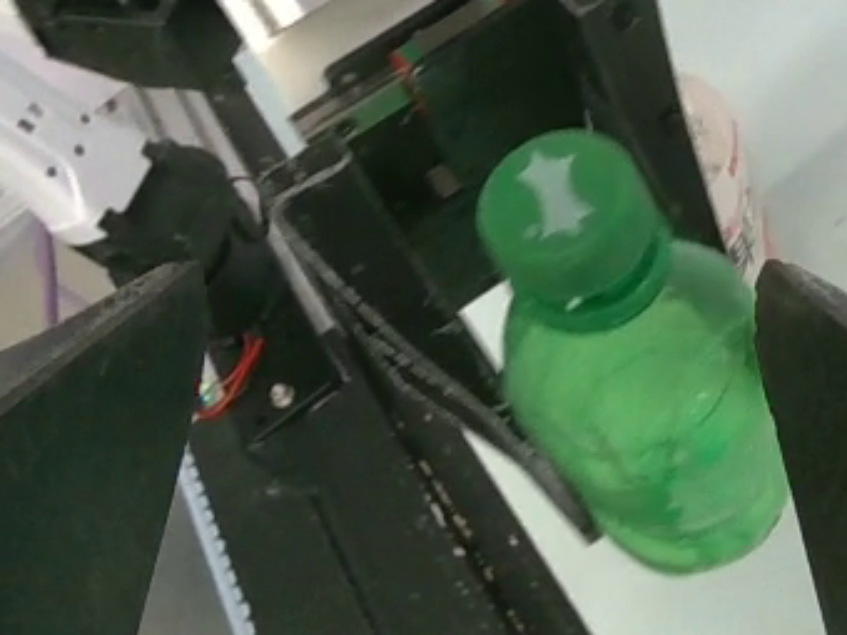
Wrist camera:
From this photo, how wide is the green cap at column 569, row 217 (millimeters)? Tell me briefly.

My estimate is 29 mm.

Tell me how far into the scene the green cap at column 569, row 217 sits, measured from the camera. Report lengths in millimeters. Tell me briefly.

Estimated at 165 mm.

Q: distance between the green cap at column 569, row 217 and the green bottle at column 631, row 379 (millimeters)? Tell me briefly.

Around 40 mm, point to point.

What is the distance between the camera and the green bottle at column 631, row 379 (millimeters)? Tell me briefly.

Maybe 186 mm.

